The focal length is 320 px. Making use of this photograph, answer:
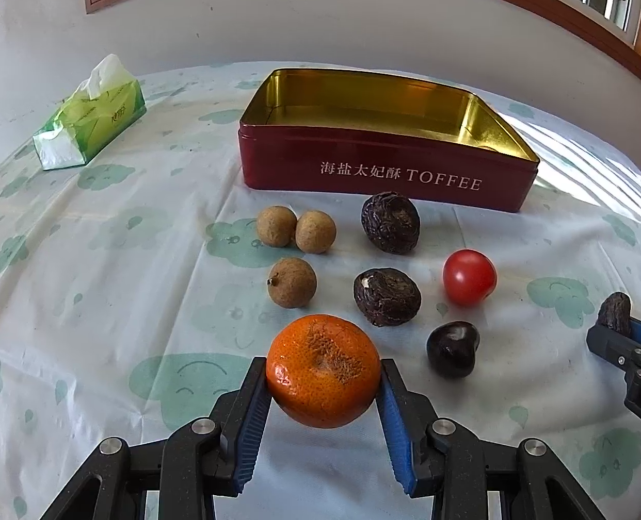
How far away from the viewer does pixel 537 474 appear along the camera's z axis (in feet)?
0.161

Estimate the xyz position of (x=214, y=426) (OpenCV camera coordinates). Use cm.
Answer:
(-2.8, 4.4, 7.2)

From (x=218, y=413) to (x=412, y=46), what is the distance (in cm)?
72.6

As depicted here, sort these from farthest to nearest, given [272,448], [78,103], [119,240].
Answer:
[78,103], [119,240], [272,448]

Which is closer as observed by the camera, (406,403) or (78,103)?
(406,403)

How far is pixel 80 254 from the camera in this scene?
182 millimetres

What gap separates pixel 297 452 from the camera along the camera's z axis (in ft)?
0.370

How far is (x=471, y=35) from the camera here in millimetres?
500

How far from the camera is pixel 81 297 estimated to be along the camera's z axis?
15.8 centimetres

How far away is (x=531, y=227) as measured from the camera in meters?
0.222

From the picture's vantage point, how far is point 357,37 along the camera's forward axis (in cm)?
55.4

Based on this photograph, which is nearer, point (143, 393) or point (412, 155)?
point (143, 393)

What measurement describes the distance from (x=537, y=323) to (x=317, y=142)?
18.3cm

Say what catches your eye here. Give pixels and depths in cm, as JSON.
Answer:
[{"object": "orange mandarin", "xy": [322, 369], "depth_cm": 9.7}, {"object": "green tissue pack", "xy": [91, 115], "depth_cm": 26.0}, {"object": "red tomato", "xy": [469, 277], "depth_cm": 15.3}, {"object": "dark glossy fruit", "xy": [452, 348], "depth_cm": 12.8}, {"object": "open red toffee tin", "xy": [387, 177], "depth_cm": 21.9}]

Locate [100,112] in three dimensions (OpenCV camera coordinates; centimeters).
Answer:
(-25.0, -17.5, 27.0)

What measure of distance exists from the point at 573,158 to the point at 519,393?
42.5cm

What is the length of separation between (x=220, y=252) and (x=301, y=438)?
117 millimetres

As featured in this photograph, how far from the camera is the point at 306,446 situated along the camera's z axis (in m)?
0.115
